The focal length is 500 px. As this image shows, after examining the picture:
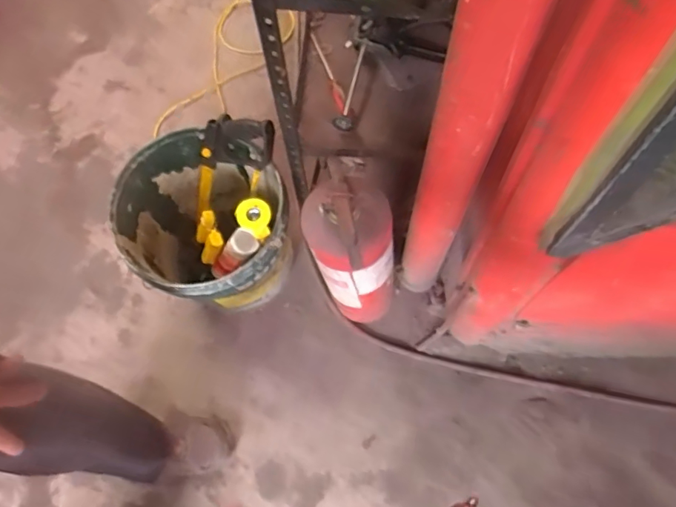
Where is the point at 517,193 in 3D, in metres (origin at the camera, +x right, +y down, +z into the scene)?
(0.197, -0.066, 0.544)

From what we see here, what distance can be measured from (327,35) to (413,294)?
54.5cm

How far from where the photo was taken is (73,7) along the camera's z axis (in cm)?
146.7

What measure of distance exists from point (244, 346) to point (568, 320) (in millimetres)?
652

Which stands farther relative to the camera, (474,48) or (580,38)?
(474,48)

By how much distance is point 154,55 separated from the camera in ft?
4.42

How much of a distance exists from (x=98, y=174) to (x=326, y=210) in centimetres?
81.2

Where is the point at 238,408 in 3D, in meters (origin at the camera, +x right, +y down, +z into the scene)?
(-0.211, 0.327, 1.051)

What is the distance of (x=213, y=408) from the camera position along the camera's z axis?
104.9 cm

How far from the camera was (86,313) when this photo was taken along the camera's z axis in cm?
111.4

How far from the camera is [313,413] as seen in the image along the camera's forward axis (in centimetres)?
104.1

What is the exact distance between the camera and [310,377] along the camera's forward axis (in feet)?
3.49

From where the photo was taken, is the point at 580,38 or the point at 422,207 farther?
the point at 422,207

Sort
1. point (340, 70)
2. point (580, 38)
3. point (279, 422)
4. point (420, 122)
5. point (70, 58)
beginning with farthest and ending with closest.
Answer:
point (70, 58) → point (279, 422) → point (340, 70) → point (420, 122) → point (580, 38)

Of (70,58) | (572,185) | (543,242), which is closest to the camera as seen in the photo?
(572,185)

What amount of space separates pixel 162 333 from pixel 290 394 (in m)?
0.31

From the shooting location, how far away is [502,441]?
974 mm

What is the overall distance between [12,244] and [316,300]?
0.77m

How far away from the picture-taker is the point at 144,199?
951 mm

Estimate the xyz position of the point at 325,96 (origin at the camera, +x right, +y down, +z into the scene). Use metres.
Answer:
(-0.022, -0.267, 0.846)

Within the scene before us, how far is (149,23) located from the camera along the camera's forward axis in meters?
1.39

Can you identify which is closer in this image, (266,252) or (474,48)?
(474,48)

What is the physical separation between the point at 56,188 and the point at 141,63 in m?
0.41
